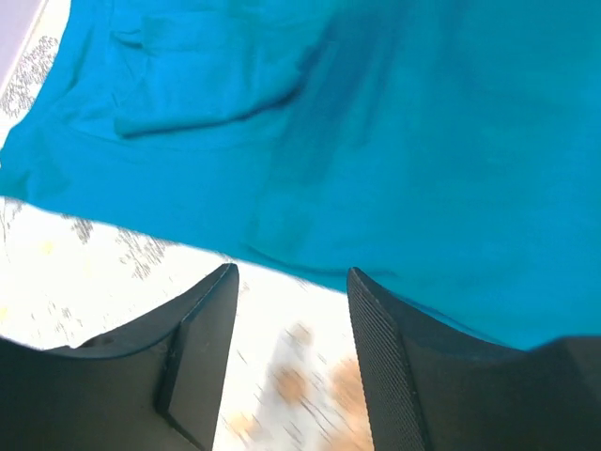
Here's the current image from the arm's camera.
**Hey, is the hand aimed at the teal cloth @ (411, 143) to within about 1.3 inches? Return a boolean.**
False

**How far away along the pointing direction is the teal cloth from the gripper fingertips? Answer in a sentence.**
The approach depth from the fingertips to the teal cloth is about 3.4 inches.

